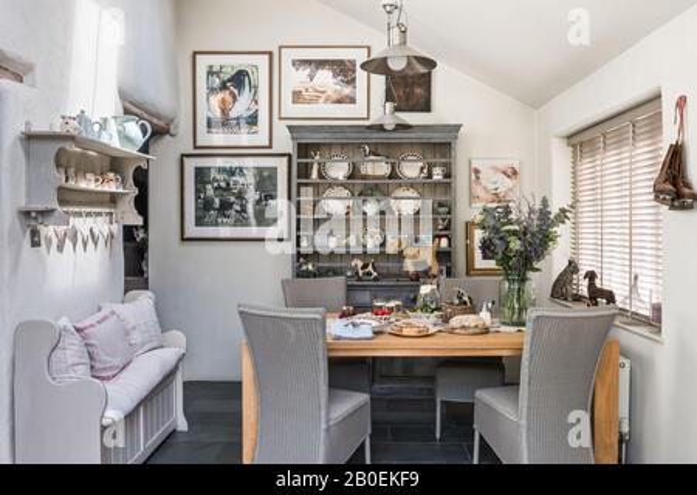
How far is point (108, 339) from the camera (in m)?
3.07
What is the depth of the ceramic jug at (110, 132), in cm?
335.1
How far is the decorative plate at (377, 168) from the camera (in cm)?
496.1
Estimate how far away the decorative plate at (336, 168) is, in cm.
494.1
